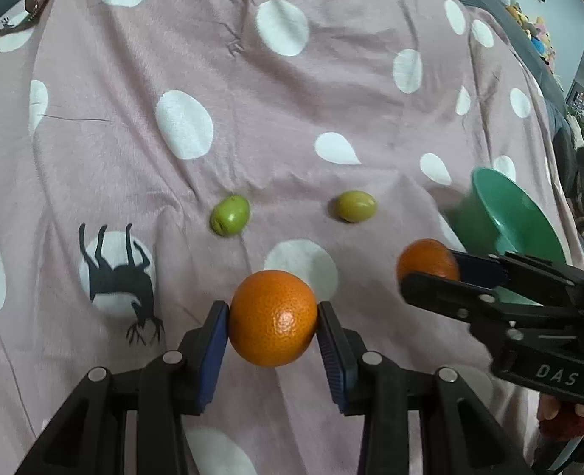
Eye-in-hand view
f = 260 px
Question: Based on this photo, what's the distance between the yellow-green fruit near (356, 206) and the point at (367, 380)? [millimetres]
Answer: about 212 mm

Question: Is the pink dotted blanket near (232, 114) less than 100 mm from the camera? Answer yes or no.
Answer: no

Question: What's the distance from my viewpoint to the green fruit near (230, 215)? [millimetres]
Answer: about 231 mm

Question: Please compare the yellow-green fruit near (356, 206) and the point at (256, 377) and say which is nearer to the camera.
Answer: the point at (256, 377)

